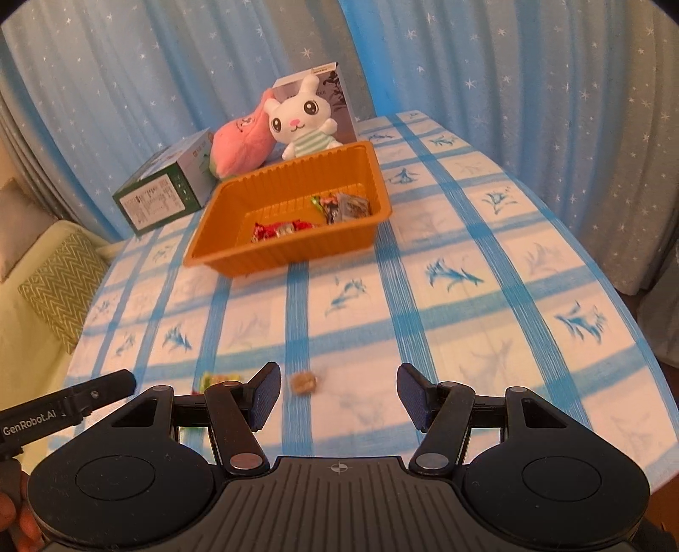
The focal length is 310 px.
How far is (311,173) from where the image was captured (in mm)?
499

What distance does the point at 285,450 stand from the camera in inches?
10.13

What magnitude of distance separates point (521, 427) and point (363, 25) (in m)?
0.89

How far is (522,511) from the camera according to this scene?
0.04 meters

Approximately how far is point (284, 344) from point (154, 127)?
0.97 meters

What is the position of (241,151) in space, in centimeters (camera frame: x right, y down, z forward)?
(-20.7, -30.4, 60.8)

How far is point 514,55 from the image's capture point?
0.52m

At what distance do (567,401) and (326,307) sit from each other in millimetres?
267

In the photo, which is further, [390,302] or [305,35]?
[305,35]

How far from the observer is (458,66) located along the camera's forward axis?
0.61 metres

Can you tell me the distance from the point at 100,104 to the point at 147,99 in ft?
0.91

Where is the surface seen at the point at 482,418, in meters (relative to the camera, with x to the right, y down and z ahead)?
(0.042, 0.037, 0.081)

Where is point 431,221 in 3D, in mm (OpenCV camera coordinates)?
(125, -98, 409)

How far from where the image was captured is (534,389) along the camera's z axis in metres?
0.23

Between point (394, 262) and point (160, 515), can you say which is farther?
point (394, 262)

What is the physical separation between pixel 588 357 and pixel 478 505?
276mm

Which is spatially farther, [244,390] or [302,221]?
[302,221]

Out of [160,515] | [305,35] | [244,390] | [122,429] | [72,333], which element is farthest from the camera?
[72,333]

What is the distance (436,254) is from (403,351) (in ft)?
0.45

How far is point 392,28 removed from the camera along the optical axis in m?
0.58

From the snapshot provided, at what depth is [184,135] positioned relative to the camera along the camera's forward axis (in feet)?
2.78

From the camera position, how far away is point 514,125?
662 mm

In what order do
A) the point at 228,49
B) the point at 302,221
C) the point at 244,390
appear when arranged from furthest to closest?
the point at 228,49
the point at 302,221
the point at 244,390
